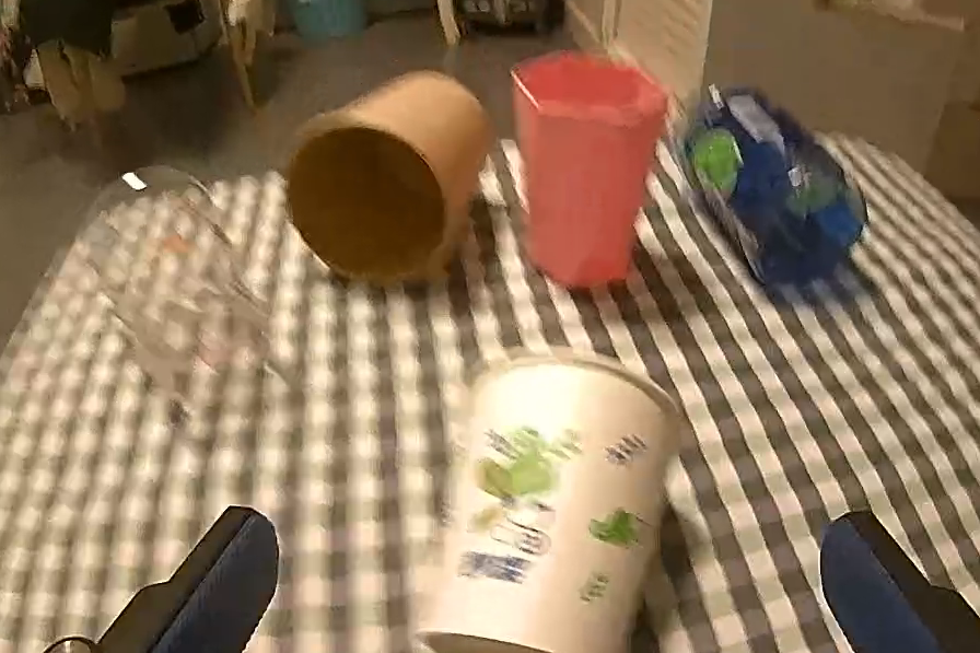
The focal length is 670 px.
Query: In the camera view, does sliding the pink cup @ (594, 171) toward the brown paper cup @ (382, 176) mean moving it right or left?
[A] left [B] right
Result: [A]
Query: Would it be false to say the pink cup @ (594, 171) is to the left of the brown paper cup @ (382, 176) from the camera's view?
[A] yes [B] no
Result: [A]
